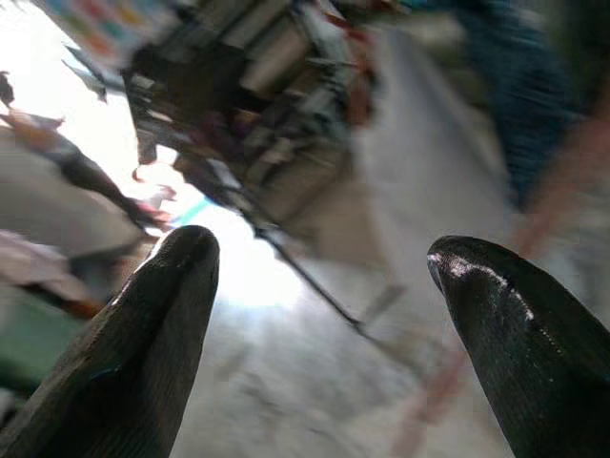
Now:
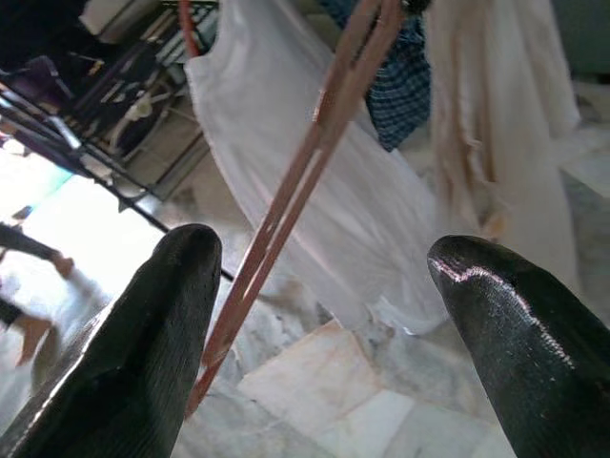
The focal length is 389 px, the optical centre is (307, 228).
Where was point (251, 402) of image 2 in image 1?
[357, 448]
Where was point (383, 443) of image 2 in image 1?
out of view
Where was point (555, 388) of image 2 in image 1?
on the gripper
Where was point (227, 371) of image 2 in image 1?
[338, 413]
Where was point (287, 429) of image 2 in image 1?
out of view
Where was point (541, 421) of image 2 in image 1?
on the gripper
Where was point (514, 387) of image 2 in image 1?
on the gripper
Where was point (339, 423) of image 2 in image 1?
out of view
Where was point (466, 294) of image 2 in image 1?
on the gripper
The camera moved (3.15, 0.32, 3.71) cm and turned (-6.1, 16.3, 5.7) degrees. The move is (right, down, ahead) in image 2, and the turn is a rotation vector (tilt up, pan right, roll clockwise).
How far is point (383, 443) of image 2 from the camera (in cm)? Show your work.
Same point in image 1: out of view, so can't triangulate
Estimated depth ~ 78.8 cm
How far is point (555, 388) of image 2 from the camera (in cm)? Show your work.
Same point in image 1: it moves with the camera, so can't triangulate
Estimated depth ~ 6.0 cm
